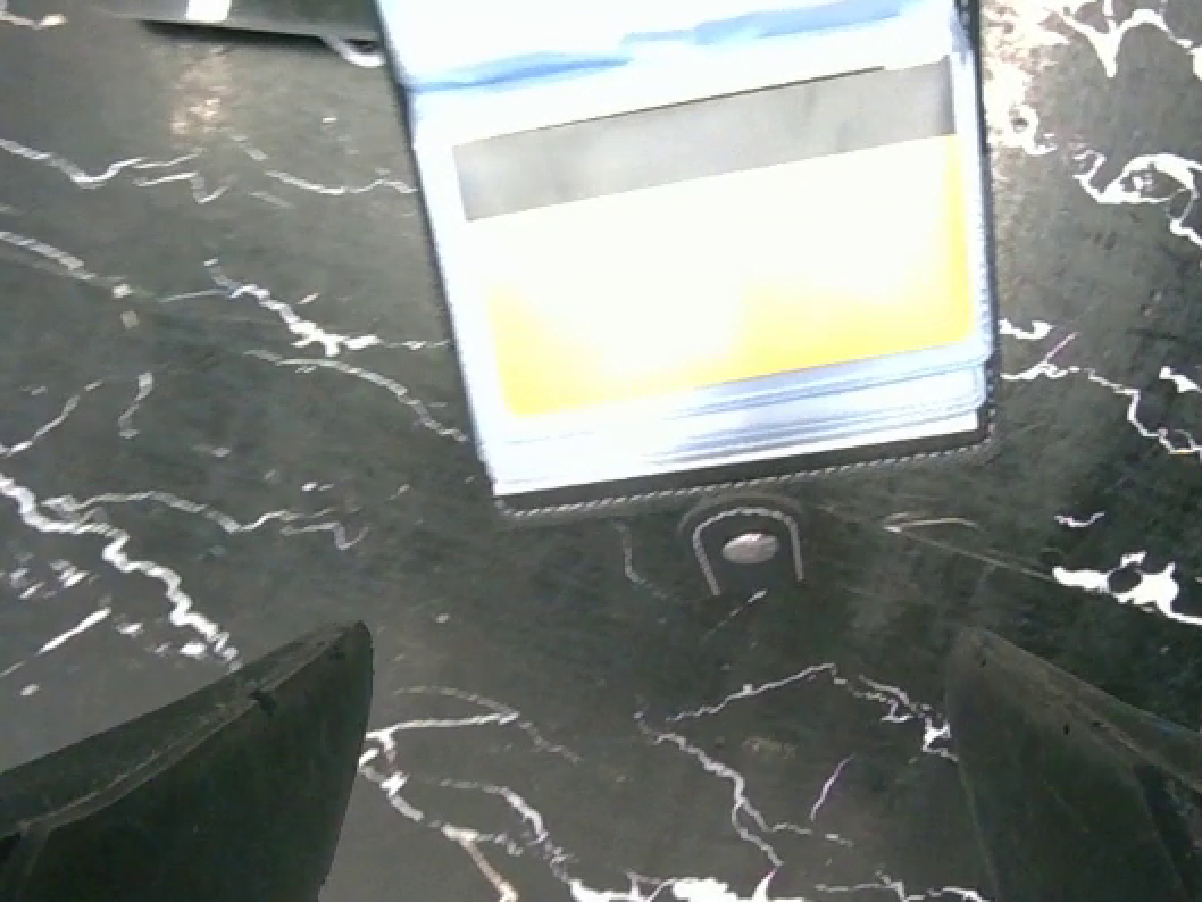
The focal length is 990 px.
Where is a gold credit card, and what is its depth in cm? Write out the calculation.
Position in the image: (716, 239)
Edge pixels: (480, 284), (966, 197)
Apparent size = sqrt((966 - 480)**2 + (284 - 197)**2) = 494 px
True size ~ 8.6 cm
Distance = focal length * true size / apparent size = 990 * 8.6 / 494 = 17.2 cm
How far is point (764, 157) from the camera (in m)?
0.17
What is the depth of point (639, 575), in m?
0.20
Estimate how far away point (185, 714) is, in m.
0.10
